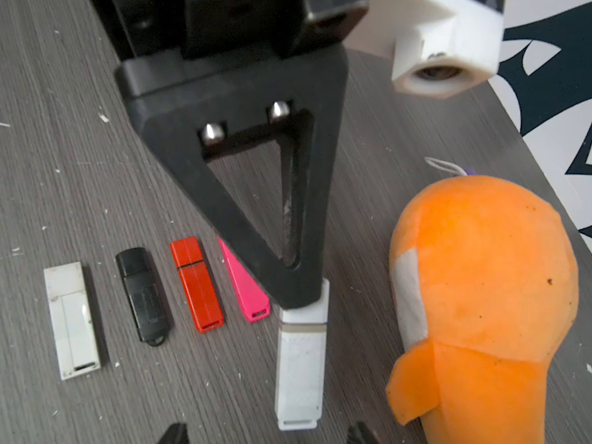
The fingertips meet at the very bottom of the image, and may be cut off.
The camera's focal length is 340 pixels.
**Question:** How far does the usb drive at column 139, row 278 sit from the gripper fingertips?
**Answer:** ~13 centimeters

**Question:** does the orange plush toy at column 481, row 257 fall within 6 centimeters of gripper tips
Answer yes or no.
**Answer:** no

